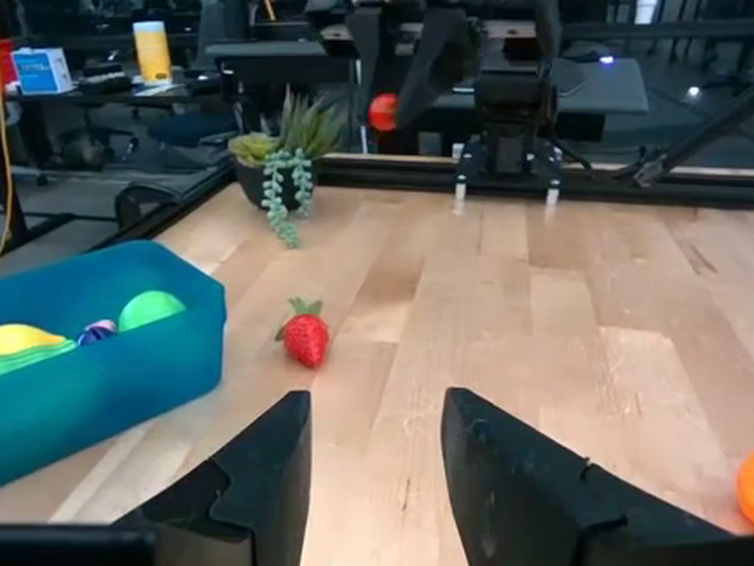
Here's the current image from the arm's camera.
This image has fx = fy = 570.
Operator: Which sideways nudge to the red strawberry seen at (x=302, y=332) is the risky one with the blue tupperware nearby, left or right from the camera's view?
[A] right [B] left
Robot: B
Operator: Looking at a transparency of this image from the side where it reads correctly, is the blue tupperware to the right or left?
[A] left [B] right
Robot: A
Operator: Measuring in pixels up from the bottom edge of the photo, is the blue tupperware at a greater height than the red strawberry seen at (x=302, y=332)?
[A] no [B] yes
Robot: A
Operator: If the photo is revealed on screen with an upward wipe, which of the red strawberry seen at (x=302, y=332) or the blue tupperware shows up first?
[A] the blue tupperware [B] the red strawberry
Robot: A
